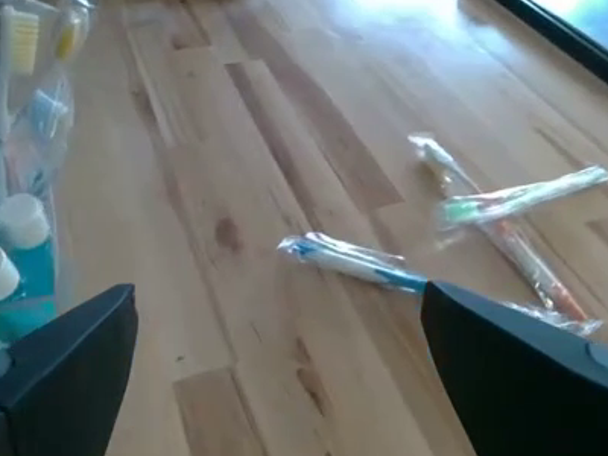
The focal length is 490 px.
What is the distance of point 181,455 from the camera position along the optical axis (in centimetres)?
26.5

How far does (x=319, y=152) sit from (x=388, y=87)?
138mm

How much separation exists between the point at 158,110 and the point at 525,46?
454mm

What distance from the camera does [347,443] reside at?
287 millimetres

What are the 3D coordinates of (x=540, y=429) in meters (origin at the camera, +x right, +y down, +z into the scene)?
(0.034, 0.030, 0.078)

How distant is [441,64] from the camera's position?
1.887 ft

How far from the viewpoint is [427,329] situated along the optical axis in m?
0.109

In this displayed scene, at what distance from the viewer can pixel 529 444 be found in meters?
0.080

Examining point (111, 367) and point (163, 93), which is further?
point (163, 93)

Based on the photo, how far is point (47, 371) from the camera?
0.206 feet

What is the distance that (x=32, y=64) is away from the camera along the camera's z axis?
0.769 feet

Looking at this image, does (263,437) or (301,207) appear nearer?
(263,437)

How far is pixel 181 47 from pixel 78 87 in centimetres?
12.7

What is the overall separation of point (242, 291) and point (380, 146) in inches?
8.13

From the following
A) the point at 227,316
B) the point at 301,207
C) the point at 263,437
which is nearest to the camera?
the point at 263,437

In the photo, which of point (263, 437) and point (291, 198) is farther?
point (291, 198)

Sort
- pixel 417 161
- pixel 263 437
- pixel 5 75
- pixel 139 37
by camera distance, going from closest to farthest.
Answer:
pixel 5 75, pixel 263 437, pixel 417 161, pixel 139 37

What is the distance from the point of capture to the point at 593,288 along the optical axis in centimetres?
39.2

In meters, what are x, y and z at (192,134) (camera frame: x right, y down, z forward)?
(-0.103, -0.086, 0.439)

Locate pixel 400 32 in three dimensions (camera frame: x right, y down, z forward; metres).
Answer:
(0.116, -0.240, 0.614)

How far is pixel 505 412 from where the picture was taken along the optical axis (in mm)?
85

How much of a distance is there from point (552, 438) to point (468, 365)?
0.020 meters

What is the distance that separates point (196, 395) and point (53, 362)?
239mm
